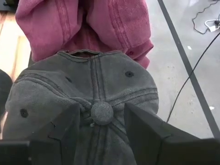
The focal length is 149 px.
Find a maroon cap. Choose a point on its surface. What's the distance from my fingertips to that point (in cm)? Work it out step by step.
Where the fingertips would meet: pixel (103, 108), depth: about 10.9 cm
Maroon cap: pixel (81, 27), depth: about 22.0 cm
Ahead = object depth - fingertip depth = 22.0 - 10.9 = 11.1 cm
Right of the fingertips: about -2.1 cm
Down from the fingertips: about -10.1 cm
Distance = sqrt(ahead^2 + right^2 + down^2) = sqrt(11.1^2 + (-2.1)^2 + (-10.1)^2) = 15.2 cm
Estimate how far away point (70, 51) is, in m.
0.22
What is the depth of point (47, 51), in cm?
20.0
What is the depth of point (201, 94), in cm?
141.5
